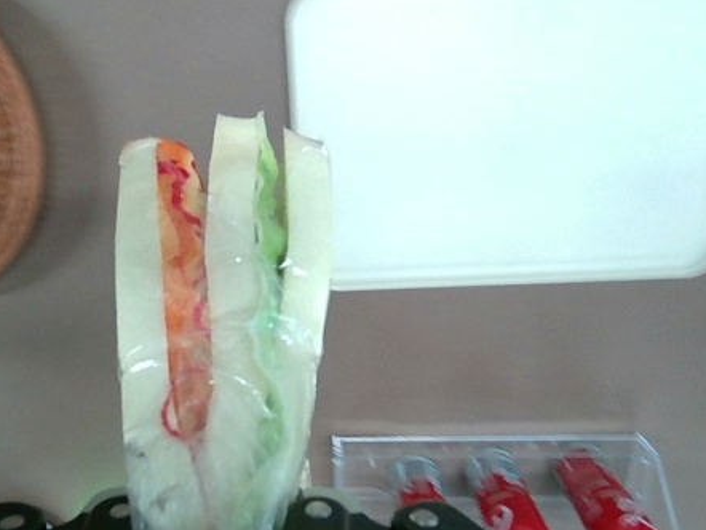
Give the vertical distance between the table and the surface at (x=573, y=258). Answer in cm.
0.0
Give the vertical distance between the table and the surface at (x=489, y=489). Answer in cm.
4.9
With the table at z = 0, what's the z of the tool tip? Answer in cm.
41.5
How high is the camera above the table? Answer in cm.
55.1
